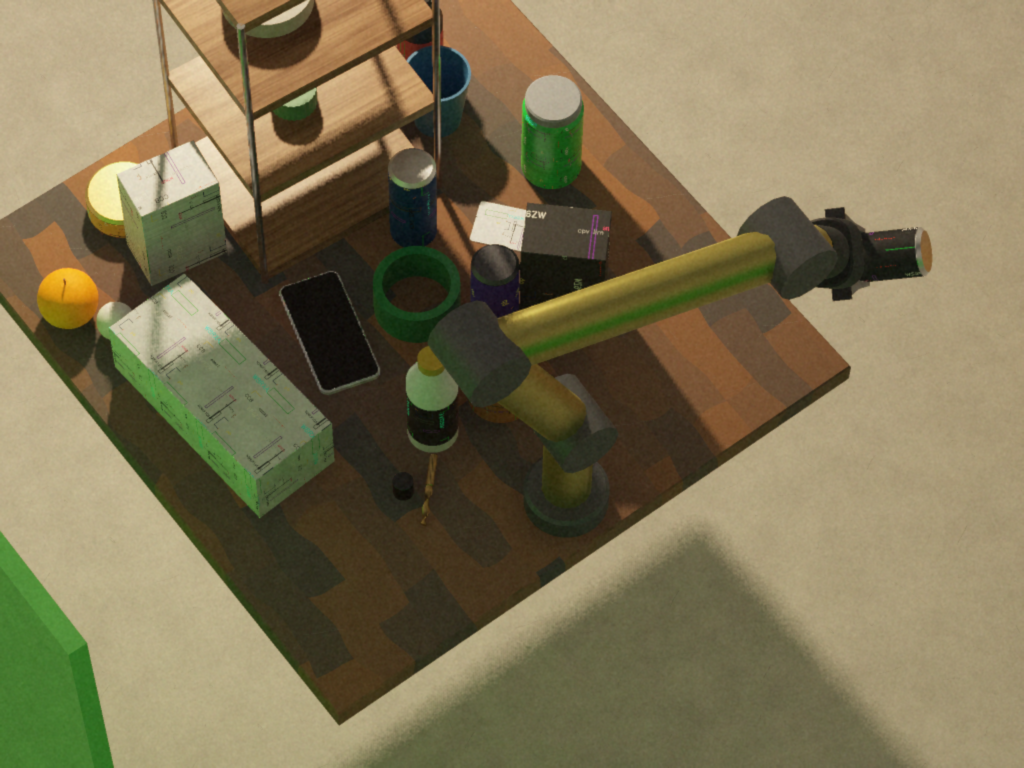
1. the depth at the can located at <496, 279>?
3.82 meters.
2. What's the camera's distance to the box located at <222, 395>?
3.80 meters.
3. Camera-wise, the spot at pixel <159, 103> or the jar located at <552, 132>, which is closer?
The jar located at <552, 132>.
